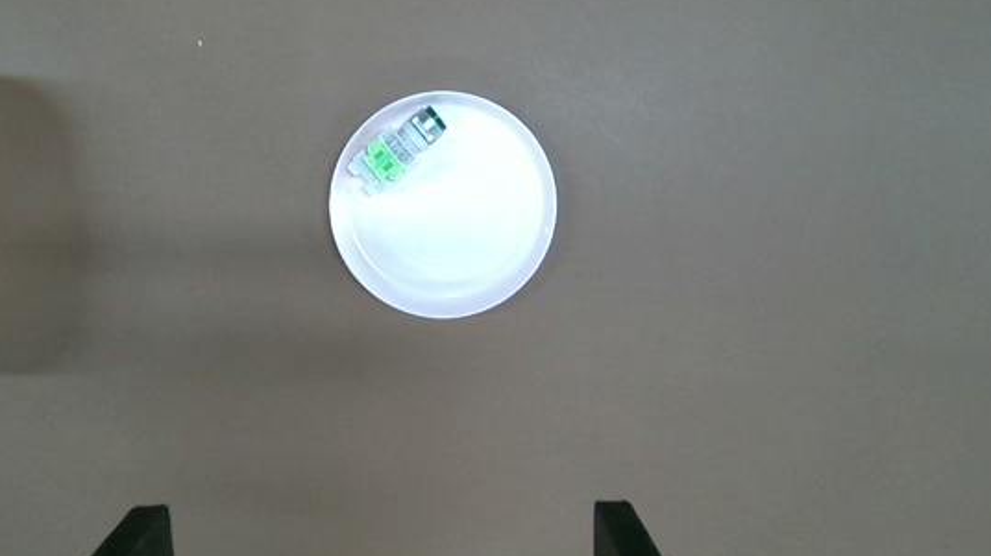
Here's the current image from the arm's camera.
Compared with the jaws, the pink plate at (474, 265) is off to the right.
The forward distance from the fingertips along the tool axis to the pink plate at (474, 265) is 43.9 cm.
